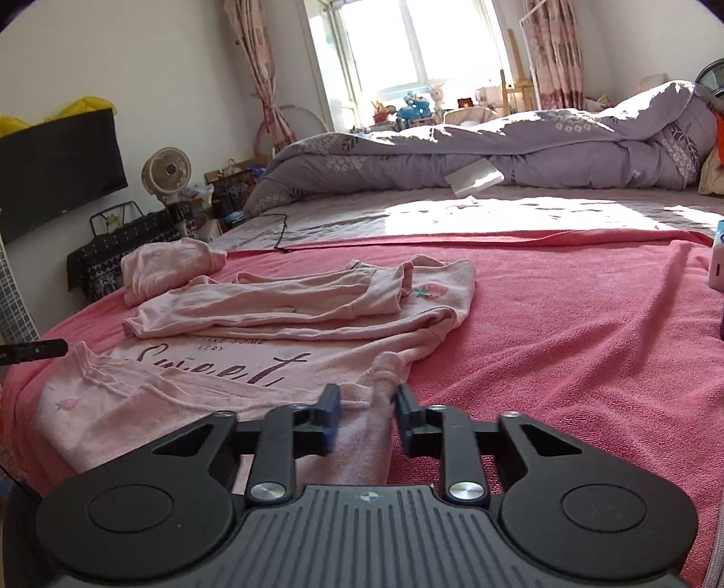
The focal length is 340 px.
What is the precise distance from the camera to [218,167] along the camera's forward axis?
2.23 metres

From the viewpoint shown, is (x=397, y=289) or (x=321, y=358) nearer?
(x=321, y=358)

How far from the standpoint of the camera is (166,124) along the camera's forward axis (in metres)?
1.69

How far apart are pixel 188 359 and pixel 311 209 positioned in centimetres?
80.4

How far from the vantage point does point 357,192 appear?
1.10m

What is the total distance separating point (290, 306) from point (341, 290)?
0.06m

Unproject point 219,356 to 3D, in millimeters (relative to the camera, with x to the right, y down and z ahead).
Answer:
(-131, 39, 276)

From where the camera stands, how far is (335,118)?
2.41 metres

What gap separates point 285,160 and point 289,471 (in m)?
1.27

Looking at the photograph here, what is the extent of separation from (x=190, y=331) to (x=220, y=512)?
0.33 meters

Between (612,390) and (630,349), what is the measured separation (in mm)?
43

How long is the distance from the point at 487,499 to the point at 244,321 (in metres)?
0.30

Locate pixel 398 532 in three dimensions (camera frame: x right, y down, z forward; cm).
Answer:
(0.5, 3.6, 4.6)

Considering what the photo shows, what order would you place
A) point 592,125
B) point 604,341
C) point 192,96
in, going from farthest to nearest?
point 192,96, point 592,125, point 604,341

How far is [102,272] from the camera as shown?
3.921 feet

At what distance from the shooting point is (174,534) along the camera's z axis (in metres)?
0.04

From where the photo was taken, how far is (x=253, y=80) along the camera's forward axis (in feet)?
7.05

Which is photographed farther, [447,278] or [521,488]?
[447,278]

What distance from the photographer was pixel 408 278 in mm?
317

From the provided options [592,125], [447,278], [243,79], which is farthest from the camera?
[243,79]

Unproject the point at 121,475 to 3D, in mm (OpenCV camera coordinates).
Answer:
(-51, 34, 50)

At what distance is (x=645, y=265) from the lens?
0.30m

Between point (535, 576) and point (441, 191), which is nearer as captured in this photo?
point (535, 576)
